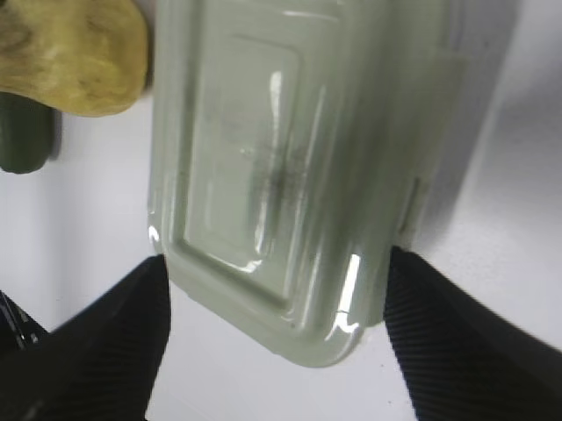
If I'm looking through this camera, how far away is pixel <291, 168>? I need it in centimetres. Roughly 13.1cm.
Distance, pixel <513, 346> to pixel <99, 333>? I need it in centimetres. Roughly 7.3cm in a straight line.
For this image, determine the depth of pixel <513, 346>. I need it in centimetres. About 7.5cm from the camera.
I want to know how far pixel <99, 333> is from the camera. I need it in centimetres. It's 7.9cm away.
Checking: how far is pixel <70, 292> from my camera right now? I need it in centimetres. Somewhere near 35.8cm.
